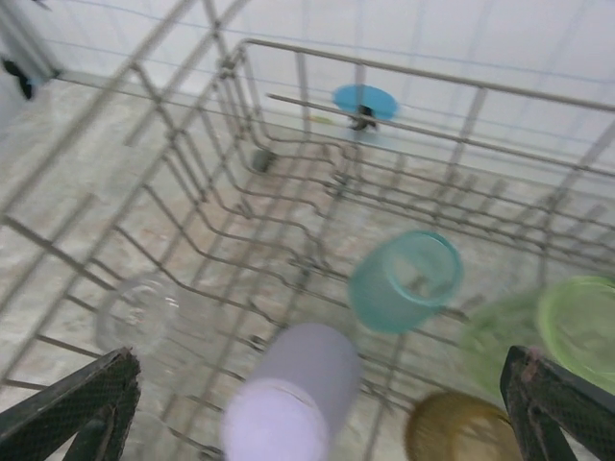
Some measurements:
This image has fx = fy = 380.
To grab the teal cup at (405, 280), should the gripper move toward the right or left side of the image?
right
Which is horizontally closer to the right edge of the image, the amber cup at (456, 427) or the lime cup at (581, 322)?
the lime cup
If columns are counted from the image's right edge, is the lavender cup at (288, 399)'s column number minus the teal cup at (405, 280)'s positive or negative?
positive
